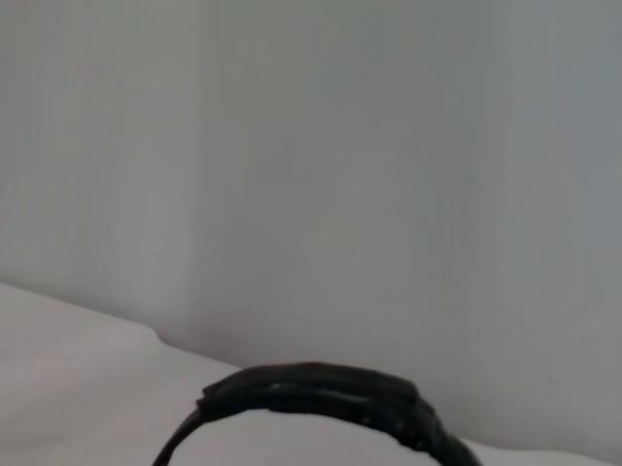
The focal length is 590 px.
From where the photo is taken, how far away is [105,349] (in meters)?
0.547

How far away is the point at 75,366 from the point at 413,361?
289mm

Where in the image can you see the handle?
(321, 391)

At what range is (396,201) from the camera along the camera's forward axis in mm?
454

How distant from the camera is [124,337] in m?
0.576

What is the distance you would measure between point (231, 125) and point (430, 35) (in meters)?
0.191

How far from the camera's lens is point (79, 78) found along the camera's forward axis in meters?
0.609

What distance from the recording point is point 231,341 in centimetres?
56.5

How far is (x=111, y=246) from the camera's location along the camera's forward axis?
63.3 centimetres

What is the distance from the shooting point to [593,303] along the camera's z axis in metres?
0.399

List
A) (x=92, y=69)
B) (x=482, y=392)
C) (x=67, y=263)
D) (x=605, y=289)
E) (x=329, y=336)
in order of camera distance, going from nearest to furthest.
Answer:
(x=605, y=289)
(x=482, y=392)
(x=329, y=336)
(x=92, y=69)
(x=67, y=263)

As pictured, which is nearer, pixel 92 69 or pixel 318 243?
pixel 318 243

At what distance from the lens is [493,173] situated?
0.414m

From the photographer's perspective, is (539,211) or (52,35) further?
(52,35)

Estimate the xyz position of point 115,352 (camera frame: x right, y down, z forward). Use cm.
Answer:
(-18.4, 10.8, 54.0)

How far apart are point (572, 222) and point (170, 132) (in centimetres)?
36.1

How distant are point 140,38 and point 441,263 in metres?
0.349

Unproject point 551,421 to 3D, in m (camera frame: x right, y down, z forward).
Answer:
(0.168, 0.134, 0.426)
